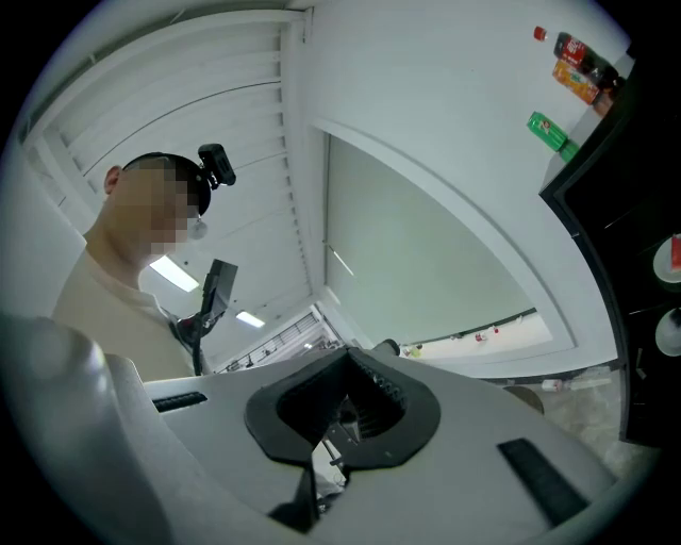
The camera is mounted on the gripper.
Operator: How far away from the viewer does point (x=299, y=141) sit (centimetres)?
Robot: 126.4 cm.
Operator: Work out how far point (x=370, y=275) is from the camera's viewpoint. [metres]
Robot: 1.998 m.
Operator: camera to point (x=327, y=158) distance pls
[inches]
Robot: 58.8 in.
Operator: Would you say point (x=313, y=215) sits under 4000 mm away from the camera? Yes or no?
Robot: Yes.
